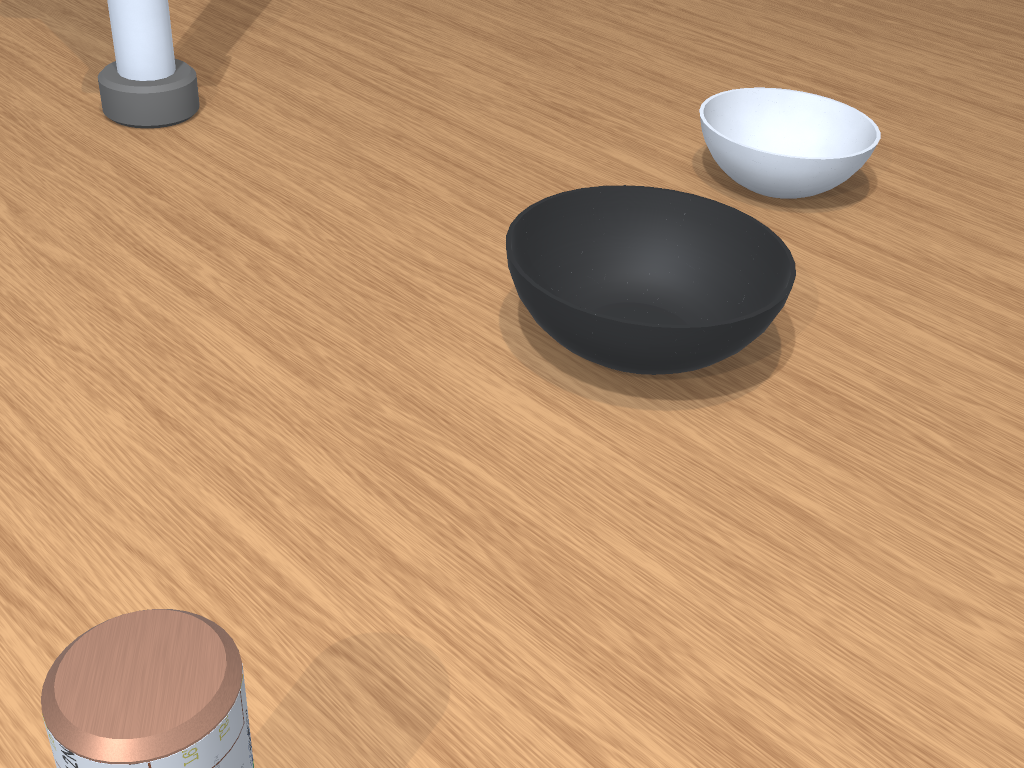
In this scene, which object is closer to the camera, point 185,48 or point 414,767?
point 414,767

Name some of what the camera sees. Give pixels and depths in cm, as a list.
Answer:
- bowl (647, 276): 74.9 cm

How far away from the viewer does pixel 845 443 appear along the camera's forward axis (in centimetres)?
63.6

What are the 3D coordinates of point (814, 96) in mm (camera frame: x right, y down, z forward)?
(246, -234, 930)

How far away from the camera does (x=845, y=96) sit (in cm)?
107.4

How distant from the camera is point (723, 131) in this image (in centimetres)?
92.6

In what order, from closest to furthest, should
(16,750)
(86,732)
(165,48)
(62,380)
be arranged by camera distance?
1. (86,732)
2. (16,750)
3. (62,380)
4. (165,48)

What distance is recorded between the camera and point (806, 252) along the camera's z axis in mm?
817

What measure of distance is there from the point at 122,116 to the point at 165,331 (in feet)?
1.010

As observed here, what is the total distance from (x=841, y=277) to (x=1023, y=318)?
0.394 feet

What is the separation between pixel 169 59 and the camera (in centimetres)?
91.5

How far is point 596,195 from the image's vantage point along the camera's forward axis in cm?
74.1

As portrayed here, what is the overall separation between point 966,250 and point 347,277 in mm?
448

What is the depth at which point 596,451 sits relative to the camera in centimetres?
61.7

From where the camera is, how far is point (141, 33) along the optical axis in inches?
34.95

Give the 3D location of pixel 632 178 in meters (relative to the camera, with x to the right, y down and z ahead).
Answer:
(0.095, -0.162, 0.899)

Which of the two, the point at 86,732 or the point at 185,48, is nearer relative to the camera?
the point at 86,732

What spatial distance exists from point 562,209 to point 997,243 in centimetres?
34.6
